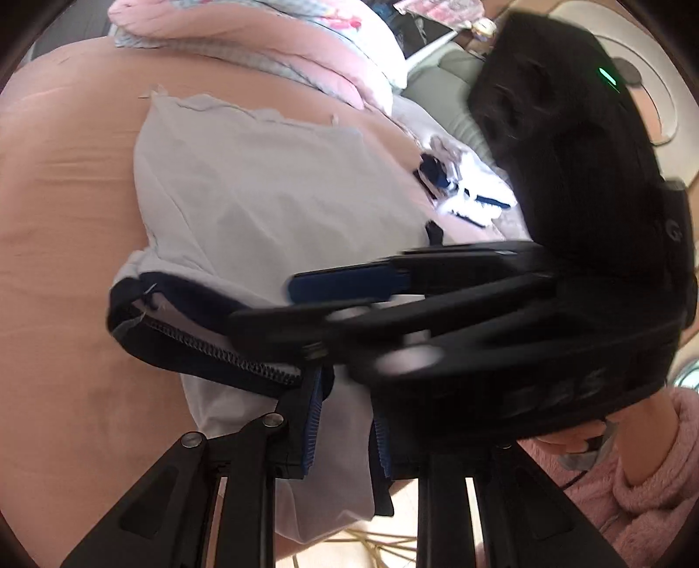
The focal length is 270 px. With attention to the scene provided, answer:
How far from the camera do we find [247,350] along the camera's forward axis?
78mm

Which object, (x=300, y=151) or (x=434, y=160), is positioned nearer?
(x=300, y=151)

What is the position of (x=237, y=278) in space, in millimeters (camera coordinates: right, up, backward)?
(-61, 12, -143)

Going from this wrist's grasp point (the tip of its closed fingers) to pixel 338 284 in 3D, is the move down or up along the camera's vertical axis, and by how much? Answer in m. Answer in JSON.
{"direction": "up", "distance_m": 0.041}

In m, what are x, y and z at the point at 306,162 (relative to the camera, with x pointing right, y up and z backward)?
(-0.046, 0.163, -0.290)

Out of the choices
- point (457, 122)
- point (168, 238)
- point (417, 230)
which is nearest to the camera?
point (168, 238)

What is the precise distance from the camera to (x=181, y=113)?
0.226m

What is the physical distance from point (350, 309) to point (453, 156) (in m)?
0.485

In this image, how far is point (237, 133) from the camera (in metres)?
0.255

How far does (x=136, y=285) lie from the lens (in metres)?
0.070

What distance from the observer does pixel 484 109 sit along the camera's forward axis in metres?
0.085

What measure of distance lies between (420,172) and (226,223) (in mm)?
485

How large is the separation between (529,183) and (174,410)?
0.185m

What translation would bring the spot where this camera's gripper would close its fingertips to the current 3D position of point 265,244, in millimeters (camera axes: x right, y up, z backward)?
(-50, 70, -34)

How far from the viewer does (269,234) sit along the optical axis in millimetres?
170

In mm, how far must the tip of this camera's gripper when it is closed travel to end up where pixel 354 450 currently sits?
48

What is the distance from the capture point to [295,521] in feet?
0.323

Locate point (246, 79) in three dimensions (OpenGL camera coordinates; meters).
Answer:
(-0.217, 0.484, -0.417)

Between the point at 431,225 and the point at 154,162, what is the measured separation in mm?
292

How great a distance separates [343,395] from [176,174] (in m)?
0.203

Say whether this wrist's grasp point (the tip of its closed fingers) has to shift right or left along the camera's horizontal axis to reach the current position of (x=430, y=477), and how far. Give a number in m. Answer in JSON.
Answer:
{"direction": "right", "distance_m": 0.021}

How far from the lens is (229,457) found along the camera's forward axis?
63 millimetres

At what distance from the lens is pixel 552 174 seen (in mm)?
61

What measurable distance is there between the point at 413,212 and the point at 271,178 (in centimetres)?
17.5

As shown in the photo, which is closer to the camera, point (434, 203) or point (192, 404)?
point (192, 404)

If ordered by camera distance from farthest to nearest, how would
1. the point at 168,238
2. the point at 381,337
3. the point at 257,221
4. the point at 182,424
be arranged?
the point at 257,221
the point at 168,238
the point at 182,424
the point at 381,337

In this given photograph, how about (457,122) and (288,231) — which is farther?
(457,122)
